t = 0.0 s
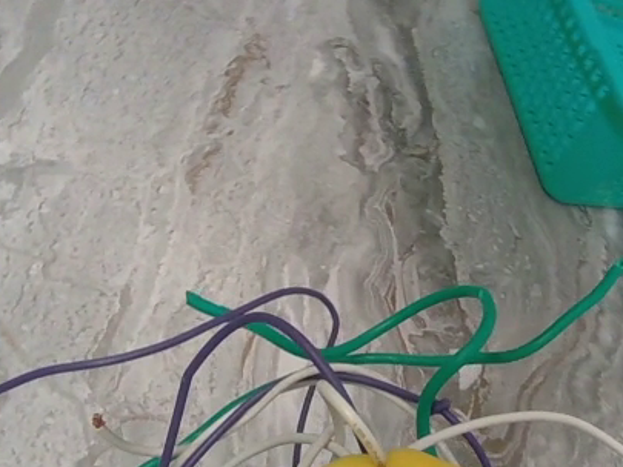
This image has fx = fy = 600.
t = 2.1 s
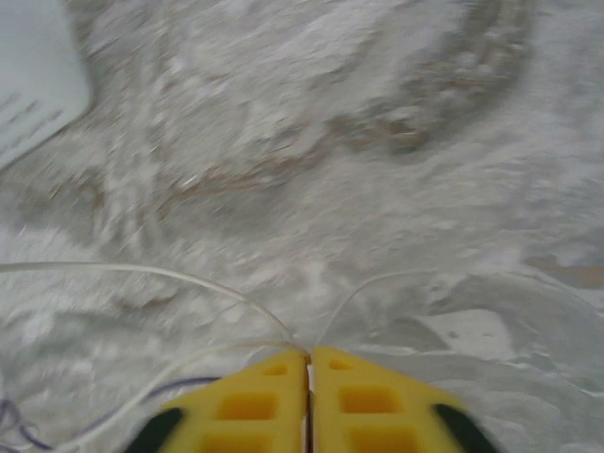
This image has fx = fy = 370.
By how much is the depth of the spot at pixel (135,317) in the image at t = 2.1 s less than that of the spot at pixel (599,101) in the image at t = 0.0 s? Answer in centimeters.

11.2 cm.

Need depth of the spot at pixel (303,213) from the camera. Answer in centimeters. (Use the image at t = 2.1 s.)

18.3 cm.

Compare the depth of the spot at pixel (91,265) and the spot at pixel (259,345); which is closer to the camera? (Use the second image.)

The spot at pixel (259,345).

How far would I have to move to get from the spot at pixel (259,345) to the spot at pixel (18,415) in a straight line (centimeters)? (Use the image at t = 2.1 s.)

14.9 cm.

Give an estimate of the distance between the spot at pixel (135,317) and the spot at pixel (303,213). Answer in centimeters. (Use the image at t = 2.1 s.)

10.7 cm.

